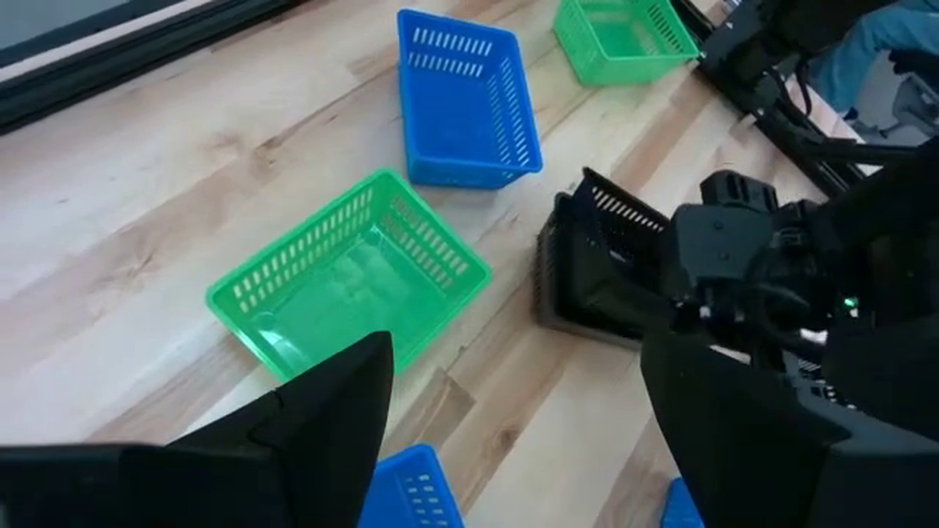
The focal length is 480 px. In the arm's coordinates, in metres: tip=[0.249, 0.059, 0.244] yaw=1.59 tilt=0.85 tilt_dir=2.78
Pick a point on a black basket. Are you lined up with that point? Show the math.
Black basket: pixel (597, 233)
Where the gripper would land if it went straight down: (346, 439)
Error right in the image ≈ 0.153 m
Error up in the image ≈ 0.141 m
Image right, in the arm's axes = (cos(yaw), sin(yaw)) = (cos(1.59), sin(1.59)) = (-0.019, 1.000)
Image up, in the arm's axes = (-sin(yaw), cos(yaw)) = (-1.000, -0.019)
Move = error right * image right + error up * image up = 0.153 * (-0.019, 1.000) + 0.141 * (-1.000, -0.019) = (-0.144, 0.150) m
Goal = tip + move = (0.249, 0.059) + (-0.144, 0.150) = (0.105, 0.209) m
Distance to move = sqrt((-0.144)^2 + 0.150^2) = 0.208 m
Lined up (within 0.02 m)? 0.208 >= 0.02, so no
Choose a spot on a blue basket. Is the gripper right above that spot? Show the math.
Blue basket: pixel (471, 132)
Where the gripper would land if it went straight down: (346, 439)
Error right in the image ≈ 0.088 m
Error up in the image ≈ 0.284 m
Image right, in the arm's axes = (cos(yaw), sin(yaw)) = (cos(1.59), sin(1.59)) = (-0.019, 1.000)
Image up, in the arm's axes = (-sin(yaw), cos(yaw)) = (-1.000, -0.019)
Move = error right * image right + error up * image up = 0.088 * (-0.019, 1.000) + 0.284 * (-1.000, -0.019) = (-0.286, 0.083) m
Goal = tip + move = (0.249, 0.059) + (-0.286, 0.083) = (-0.037, 0.142) m
Distance to move = sqrt((-0.286)^2 + 0.083^2) = 0.298 m
Lined up (within 0.02 m)? 0.298 >= 0.02, so no
